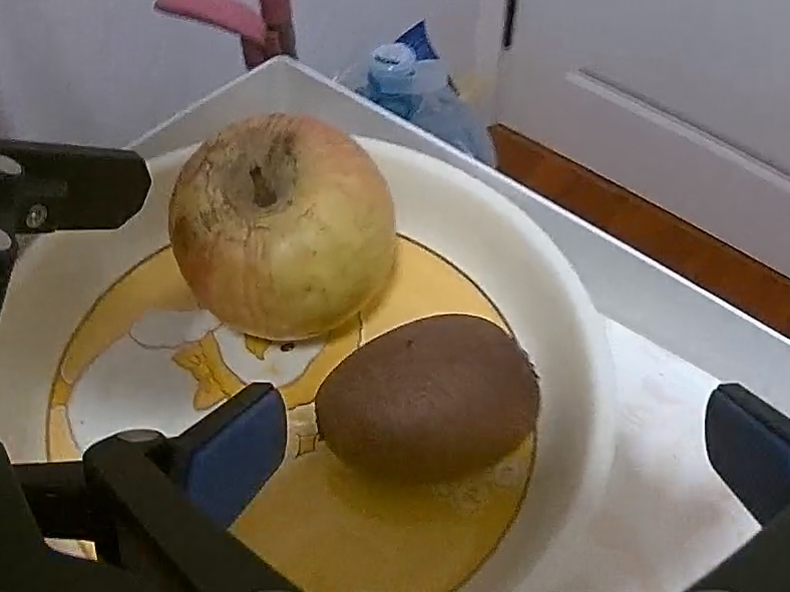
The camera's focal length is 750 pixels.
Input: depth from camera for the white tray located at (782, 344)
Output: Estimated at 22.9 centimeters.
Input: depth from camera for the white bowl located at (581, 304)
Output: Estimated at 23.4 centimeters.
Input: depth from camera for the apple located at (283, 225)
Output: Estimated at 20.7 centimeters.
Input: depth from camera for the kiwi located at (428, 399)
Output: Estimated at 19.9 centimeters.
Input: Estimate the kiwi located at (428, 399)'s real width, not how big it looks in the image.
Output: Around 6.5 centimeters, I'd say.
